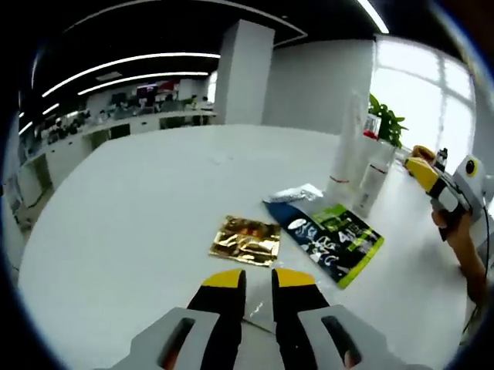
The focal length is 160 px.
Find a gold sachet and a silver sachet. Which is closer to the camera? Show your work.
Gold sachet: pixel (247, 240), depth ≈ 16.1 cm
Silver sachet: pixel (297, 193), depth ≈ 24.9 cm
Compare the depths: 16.1 < 24.9
Closer: gold sachet
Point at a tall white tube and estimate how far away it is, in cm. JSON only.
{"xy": [345, 154], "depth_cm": 22.4}
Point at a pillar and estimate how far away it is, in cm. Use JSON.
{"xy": [243, 73], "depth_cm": 212.2}
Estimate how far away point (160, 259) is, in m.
0.124
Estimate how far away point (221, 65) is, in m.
2.229
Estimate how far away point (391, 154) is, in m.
0.169
